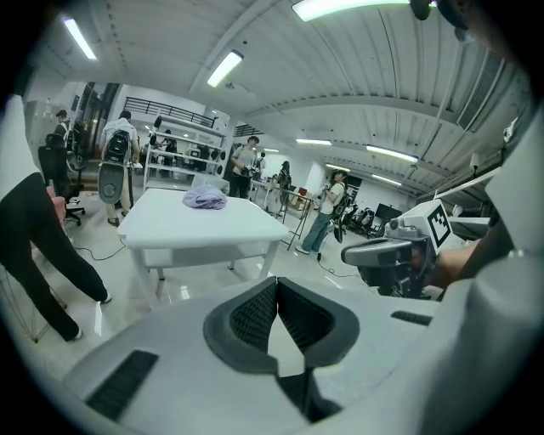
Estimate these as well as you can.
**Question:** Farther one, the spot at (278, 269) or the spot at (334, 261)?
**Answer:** The spot at (334, 261) is more distant.

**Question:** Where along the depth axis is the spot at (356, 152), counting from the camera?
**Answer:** 3.78 metres.

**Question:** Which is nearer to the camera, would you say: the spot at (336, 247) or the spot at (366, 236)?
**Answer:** The spot at (336, 247) is in front.

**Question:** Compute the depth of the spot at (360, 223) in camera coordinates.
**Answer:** 4.81 metres.

